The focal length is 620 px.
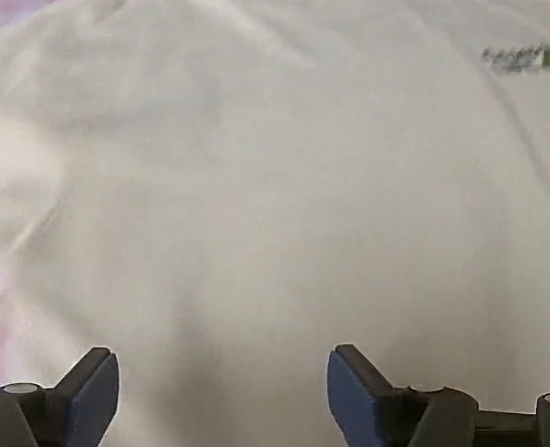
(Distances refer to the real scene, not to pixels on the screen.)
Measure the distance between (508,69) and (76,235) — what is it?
30.1 cm

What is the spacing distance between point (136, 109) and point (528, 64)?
0.885ft

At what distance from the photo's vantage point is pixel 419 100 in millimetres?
347

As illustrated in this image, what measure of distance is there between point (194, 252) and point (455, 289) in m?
0.109

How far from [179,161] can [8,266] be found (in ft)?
0.321

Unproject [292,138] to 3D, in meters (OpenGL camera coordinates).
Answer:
(0.009, 0.043, -0.312)

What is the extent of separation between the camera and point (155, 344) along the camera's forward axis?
0.711 feet

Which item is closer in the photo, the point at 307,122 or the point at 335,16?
the point at 307,122

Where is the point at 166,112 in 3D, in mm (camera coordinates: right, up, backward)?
(-57, 59, -321)

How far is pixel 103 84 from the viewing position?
13.32 inches

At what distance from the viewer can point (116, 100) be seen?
32.7 cm

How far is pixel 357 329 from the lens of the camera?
23.0cm

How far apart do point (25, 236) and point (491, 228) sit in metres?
0.207

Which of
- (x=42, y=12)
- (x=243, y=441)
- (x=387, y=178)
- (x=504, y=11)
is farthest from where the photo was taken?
(x=504, y=11)

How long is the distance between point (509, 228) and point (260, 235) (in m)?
0.118

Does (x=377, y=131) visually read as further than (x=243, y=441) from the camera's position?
Yes

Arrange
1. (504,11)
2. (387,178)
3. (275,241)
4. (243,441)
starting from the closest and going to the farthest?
(243,441) < (275,241) < (387,178) < (504,11)

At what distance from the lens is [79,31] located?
1.255 ft

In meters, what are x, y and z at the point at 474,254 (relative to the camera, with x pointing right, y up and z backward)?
(0.088, -0.014, -0.264)

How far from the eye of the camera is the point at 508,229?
0.278 m

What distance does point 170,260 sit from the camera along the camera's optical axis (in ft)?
0.809

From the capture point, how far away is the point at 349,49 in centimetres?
38.2

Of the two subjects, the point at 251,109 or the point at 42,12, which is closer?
the point at 251,109
